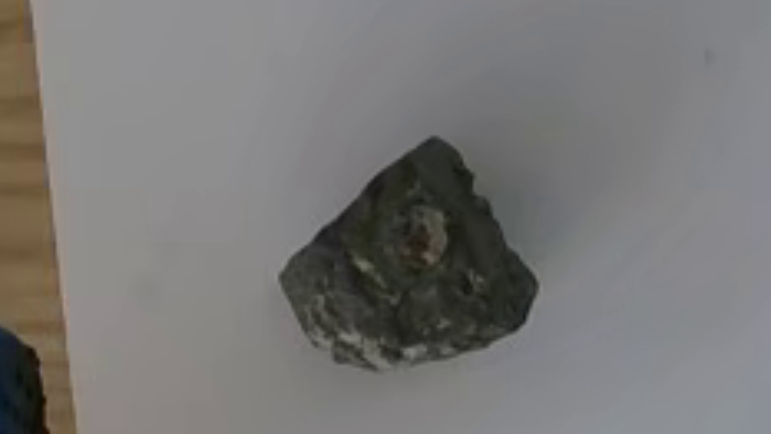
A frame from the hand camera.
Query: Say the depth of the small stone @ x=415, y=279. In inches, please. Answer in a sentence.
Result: The distance from the camera to the small stone @ x=415, y=279 is 5.0 inches.
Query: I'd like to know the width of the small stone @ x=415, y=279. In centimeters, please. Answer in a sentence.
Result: The small stone @ x=415, y=279 measures 2.4 centimeters across.
